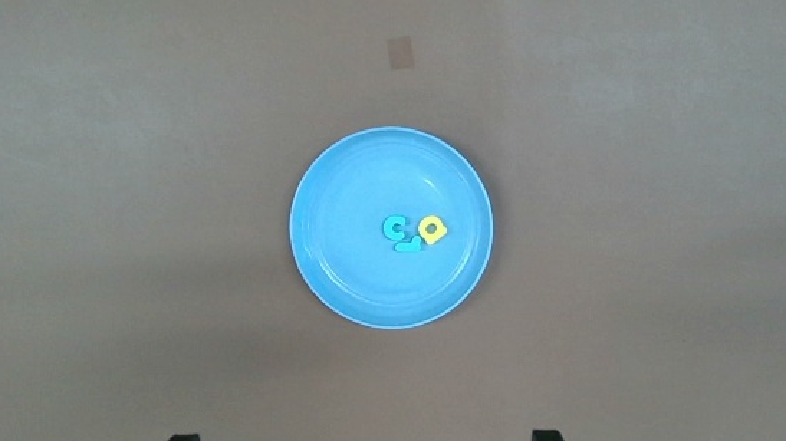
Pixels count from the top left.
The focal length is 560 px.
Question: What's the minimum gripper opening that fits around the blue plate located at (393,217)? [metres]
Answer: It's about 0.195 m across.

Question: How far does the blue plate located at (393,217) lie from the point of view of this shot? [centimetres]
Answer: That's 55.2 cm.

